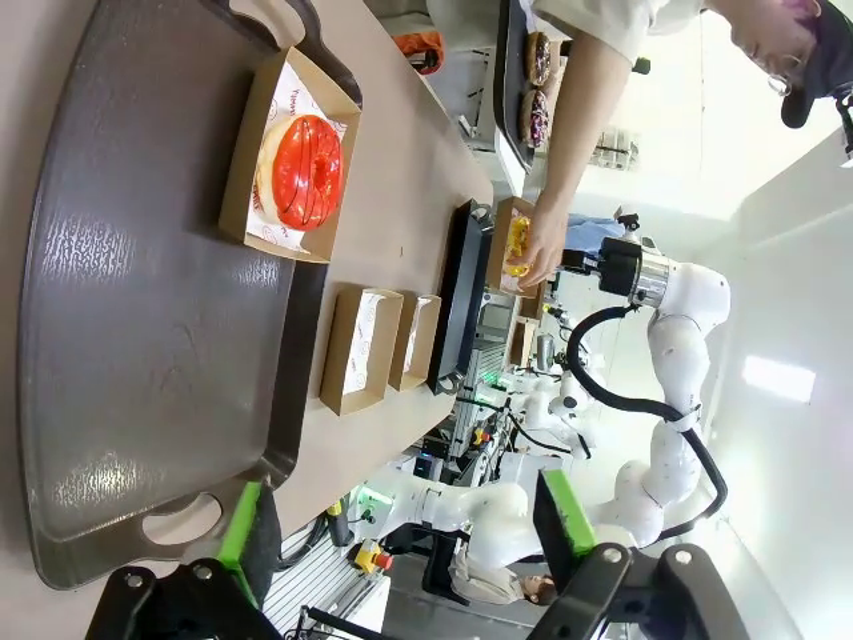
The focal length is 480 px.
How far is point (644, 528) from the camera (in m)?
0.79
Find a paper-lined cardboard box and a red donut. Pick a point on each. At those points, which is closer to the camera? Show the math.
Paper-lined cardboard box: at (416, 314), depth ~ 73.7 cm
Red donut: at (300, 160), depth ~ 34.4 cm
Comparison: 34.4 < 73.7
Closer: red donut
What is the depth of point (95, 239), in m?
0.23
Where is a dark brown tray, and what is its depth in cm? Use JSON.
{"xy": [164, 350], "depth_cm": 29.8}
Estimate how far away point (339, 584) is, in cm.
109.6
